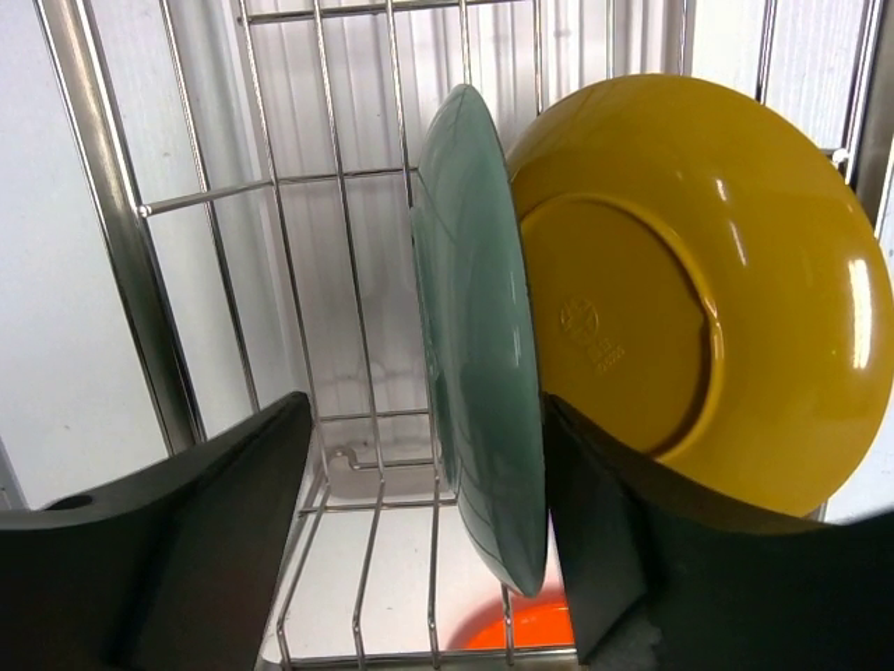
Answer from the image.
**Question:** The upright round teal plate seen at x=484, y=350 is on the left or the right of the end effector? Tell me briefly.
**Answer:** I'd say right.

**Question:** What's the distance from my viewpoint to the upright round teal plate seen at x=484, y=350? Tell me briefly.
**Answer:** Roughly 111 millimetres.

